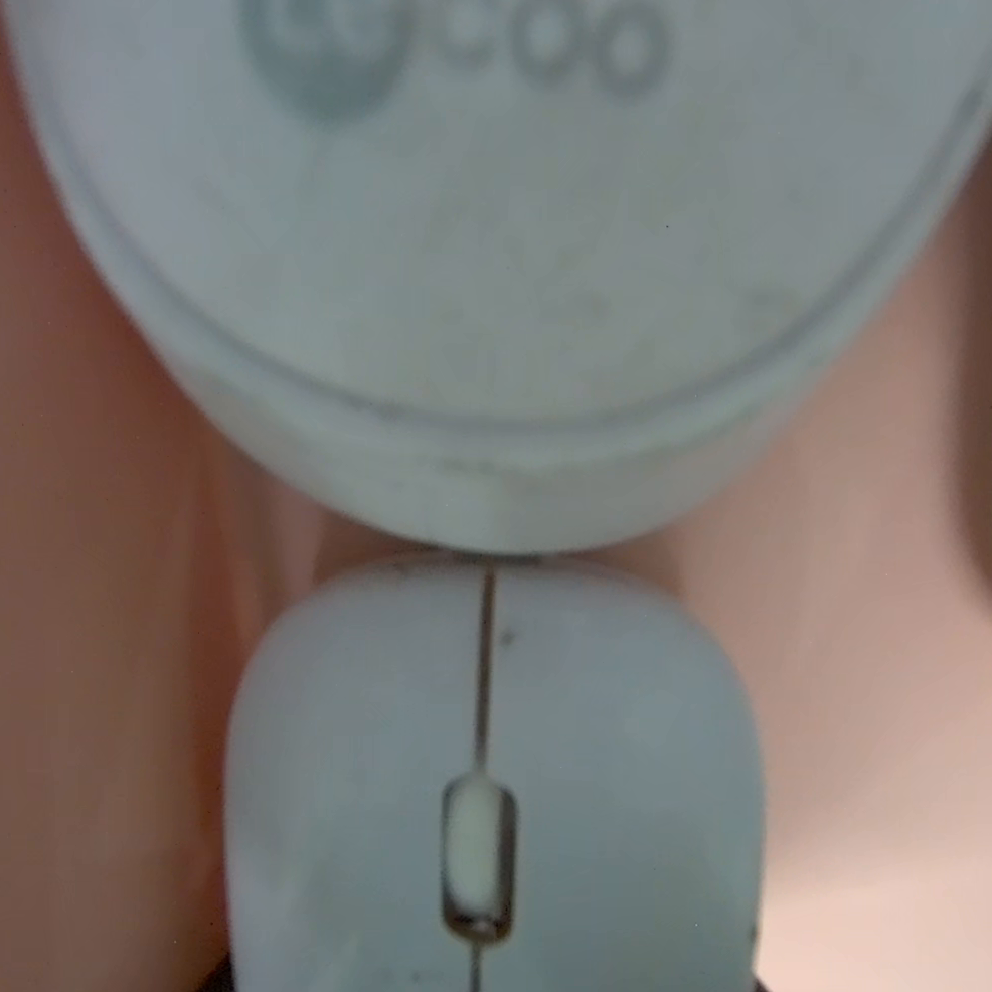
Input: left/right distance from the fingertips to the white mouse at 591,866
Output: Right 1.0 cm.
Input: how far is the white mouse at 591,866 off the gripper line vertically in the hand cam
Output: Up 3.9 cm.
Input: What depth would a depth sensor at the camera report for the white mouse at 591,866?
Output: 6.0 cm.
